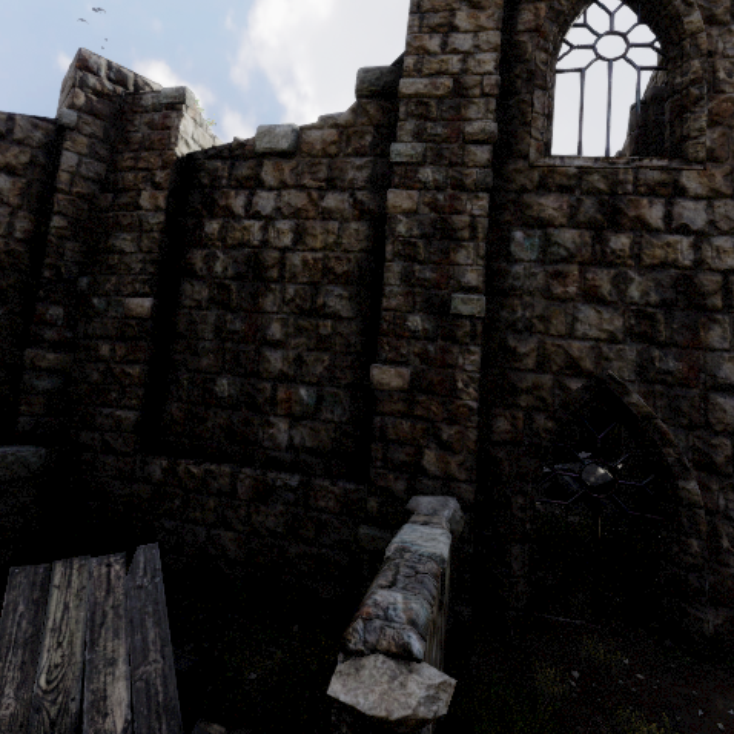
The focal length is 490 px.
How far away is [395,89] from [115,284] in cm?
508

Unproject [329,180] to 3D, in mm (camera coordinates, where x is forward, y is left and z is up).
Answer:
(6964, 550, 2757)

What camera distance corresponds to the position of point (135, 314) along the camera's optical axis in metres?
7.12

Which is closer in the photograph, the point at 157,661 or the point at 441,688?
the point at 441,688

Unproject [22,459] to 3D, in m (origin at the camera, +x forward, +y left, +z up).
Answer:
(6.50, 4.52, -1.19)

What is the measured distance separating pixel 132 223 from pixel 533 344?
6100 mm

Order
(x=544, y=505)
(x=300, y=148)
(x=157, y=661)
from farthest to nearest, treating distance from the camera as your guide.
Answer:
(x=544, y=505) > (x=300, y=148) > (x=157, y=661)

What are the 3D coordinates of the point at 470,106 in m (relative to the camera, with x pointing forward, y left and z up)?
(6.28, -1.39, 3.49)

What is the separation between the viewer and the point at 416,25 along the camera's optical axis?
651 centimetres

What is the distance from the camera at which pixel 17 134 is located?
6860 millimetres

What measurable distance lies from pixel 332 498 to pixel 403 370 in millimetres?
1886

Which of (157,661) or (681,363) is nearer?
(157,661)

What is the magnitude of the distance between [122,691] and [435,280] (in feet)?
17.2

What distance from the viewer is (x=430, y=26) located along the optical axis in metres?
6.47

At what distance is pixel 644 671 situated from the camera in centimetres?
566

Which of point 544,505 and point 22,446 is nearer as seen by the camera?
point 22,446

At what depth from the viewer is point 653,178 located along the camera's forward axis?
6.13 meters

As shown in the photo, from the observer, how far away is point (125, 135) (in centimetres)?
744

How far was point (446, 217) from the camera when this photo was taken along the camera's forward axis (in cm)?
624

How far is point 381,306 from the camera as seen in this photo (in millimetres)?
6385

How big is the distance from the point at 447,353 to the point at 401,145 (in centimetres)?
289

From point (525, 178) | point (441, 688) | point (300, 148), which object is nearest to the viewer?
point (441, 688)

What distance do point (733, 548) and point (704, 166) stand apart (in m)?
4.53
